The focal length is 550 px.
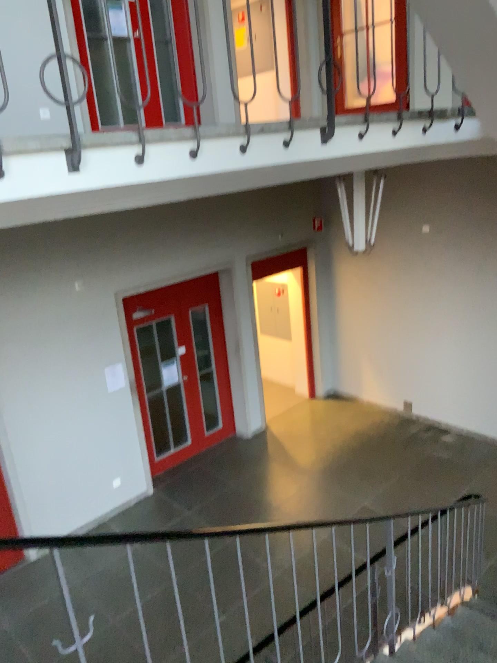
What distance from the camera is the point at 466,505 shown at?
4.05 m

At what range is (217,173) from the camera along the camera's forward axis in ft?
8.40

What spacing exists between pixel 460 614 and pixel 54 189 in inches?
151

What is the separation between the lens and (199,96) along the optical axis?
2.41 meters

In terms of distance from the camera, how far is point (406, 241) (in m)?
4.89

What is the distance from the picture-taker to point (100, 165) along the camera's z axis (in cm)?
223

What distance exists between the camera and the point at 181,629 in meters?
2.64

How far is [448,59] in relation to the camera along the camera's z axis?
2510mm

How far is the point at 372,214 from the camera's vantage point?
4.81 m

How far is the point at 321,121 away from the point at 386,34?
26.6 inches

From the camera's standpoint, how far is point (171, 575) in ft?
6.68

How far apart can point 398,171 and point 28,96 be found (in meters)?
3.38

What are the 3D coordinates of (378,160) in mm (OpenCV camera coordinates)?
(798, -1000, 3389)

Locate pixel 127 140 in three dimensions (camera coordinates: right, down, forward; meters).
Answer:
(-0.49, -0.75, 2.27)

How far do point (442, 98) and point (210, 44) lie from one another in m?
1.81

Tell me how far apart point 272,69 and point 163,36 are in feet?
1.99

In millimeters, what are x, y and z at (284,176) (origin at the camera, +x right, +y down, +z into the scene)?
(199, -786, 2945)
